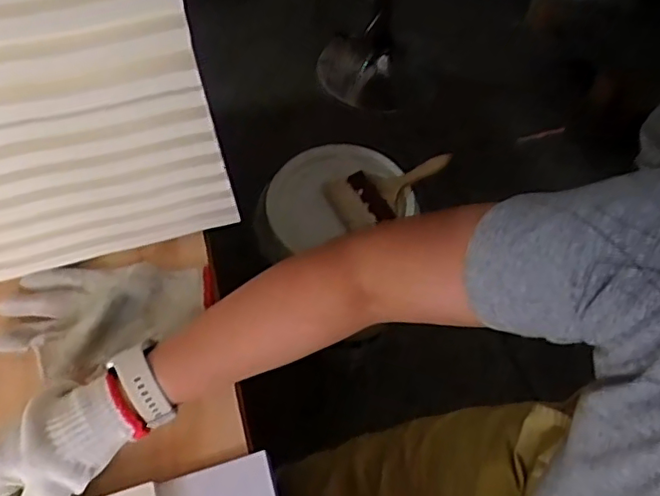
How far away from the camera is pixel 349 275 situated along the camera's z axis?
16.63 inches

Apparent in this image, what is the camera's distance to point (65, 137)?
408 mm

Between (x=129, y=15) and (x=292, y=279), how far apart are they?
0.197 m

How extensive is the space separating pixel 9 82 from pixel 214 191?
0.173 meters

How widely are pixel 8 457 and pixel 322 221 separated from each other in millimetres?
644

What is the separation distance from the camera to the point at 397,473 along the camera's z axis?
667 millimetres

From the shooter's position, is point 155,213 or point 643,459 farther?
point 155,213

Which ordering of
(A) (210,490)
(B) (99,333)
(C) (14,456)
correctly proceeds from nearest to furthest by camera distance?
(C) (14,456)
(A) (210,490)
(B) (99,333)

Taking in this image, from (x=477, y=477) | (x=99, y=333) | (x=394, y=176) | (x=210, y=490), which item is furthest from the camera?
(x=394, y=176)

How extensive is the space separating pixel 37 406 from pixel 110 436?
2.03 inches

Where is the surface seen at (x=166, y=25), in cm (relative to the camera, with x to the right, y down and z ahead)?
(-9.7, -13.2, 35.7)

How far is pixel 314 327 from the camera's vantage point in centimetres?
42.8

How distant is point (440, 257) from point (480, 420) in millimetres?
309

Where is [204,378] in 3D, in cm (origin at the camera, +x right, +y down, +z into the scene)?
(-8.7, 9.1, 41.7)

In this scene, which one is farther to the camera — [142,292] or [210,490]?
[142,292]

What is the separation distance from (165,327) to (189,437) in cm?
9.1

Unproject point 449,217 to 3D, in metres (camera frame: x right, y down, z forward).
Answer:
(0.081, -0.021, 0.407)

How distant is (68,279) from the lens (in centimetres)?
52.0

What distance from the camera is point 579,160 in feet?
4.970

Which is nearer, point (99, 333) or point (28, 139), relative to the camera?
point (28, 139)

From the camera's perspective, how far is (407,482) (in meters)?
0.654

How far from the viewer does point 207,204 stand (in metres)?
0.512

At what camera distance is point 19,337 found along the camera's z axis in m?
0.488
